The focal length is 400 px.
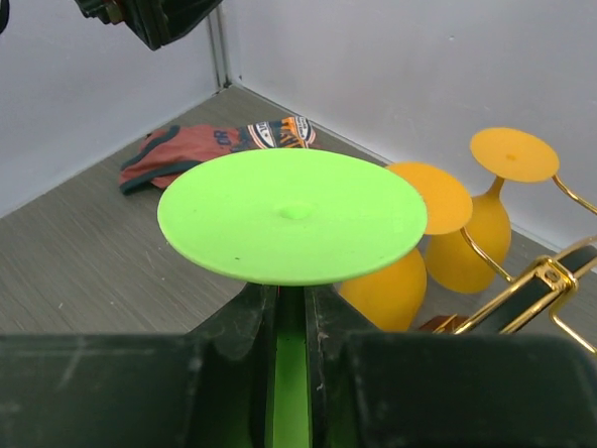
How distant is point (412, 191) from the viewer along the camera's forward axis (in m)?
0.12

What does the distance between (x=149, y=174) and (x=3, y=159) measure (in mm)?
246

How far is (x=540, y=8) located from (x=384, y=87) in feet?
0.80

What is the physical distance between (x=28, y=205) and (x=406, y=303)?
2.055 ft

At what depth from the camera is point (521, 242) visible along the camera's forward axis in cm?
60.8

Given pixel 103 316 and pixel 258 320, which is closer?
pixel 258 320

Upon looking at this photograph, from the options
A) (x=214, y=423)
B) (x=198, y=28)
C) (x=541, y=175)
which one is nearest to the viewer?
(x=214, y=423)

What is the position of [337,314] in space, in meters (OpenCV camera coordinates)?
(0.009, 0.021, 0.093)

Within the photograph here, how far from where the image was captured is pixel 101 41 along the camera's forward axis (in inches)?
26.47

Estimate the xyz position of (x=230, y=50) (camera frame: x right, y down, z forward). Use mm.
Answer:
(-149, -378, 860)

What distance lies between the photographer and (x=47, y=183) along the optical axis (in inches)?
28.46

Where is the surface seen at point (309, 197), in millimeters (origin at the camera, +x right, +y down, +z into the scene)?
(3, -8, 120)

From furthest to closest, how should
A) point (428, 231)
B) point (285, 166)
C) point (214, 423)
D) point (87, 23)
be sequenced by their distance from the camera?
point (87, 23)
point (428, 231)
point (285, 166)
point (214, 423)

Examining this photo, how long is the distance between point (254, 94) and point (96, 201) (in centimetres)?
41.7

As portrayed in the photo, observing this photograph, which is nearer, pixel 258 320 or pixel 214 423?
pixel 214 423

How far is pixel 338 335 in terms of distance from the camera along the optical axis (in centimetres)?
8.0

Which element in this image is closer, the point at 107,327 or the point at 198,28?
the point at 107,327

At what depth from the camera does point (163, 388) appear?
0.03 metres

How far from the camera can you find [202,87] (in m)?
0.89

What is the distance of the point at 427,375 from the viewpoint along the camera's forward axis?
32 millimetres

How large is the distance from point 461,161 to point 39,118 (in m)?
0.71

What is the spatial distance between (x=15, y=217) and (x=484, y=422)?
30.16 inches

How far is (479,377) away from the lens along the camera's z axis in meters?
0.03
